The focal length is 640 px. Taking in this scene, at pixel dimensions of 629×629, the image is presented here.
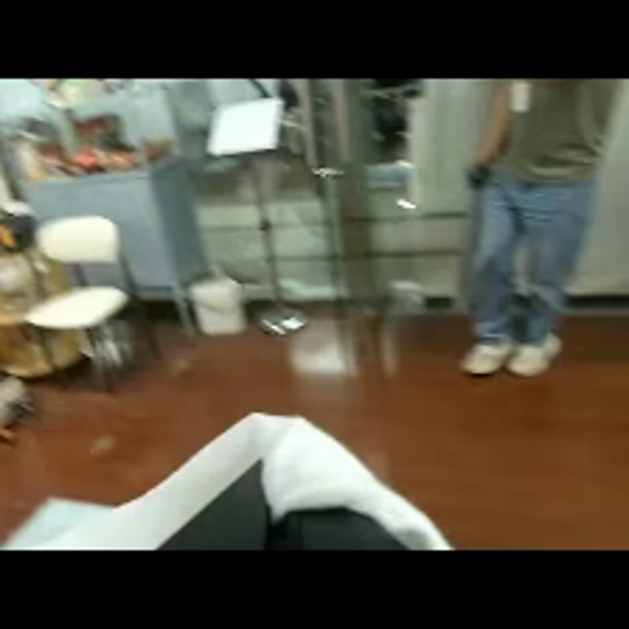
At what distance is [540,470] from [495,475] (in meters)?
0.117

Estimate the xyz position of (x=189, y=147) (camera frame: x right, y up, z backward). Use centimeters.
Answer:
(-33.0, 80.3, -255.6)

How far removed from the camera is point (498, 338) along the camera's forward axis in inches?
87.93

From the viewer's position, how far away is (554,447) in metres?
1.790

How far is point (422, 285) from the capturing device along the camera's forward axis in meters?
2.752

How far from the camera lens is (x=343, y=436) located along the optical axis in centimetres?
199.3

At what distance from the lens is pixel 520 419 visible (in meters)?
1.918

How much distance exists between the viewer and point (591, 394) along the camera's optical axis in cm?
195.8

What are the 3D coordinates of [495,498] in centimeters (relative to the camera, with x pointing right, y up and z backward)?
(57.5, -38.4, -166.6)

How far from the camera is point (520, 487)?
168.5cm

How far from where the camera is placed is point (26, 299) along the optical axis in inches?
98.86

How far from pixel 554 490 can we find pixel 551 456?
131 mm

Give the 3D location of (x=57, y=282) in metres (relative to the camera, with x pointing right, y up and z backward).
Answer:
(-0.843, 0.265, -2.527)

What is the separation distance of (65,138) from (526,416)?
6.714ft

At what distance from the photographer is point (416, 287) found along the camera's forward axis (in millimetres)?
2747
